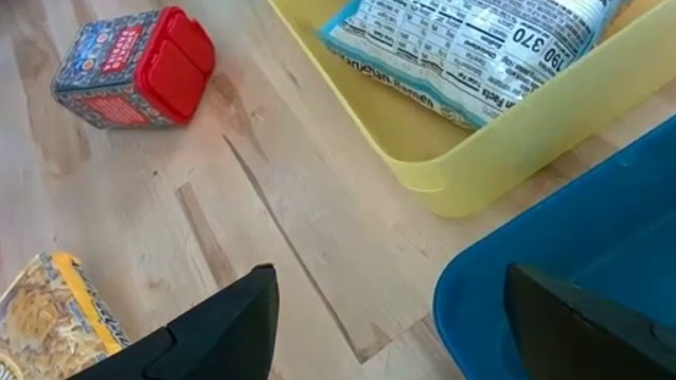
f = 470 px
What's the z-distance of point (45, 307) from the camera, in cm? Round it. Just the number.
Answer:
23
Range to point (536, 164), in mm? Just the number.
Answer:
195
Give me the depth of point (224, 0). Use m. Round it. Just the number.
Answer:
0.36
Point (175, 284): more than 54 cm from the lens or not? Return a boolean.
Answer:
False
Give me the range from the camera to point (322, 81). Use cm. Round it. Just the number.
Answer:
28
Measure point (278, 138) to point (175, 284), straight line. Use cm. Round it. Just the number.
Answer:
10
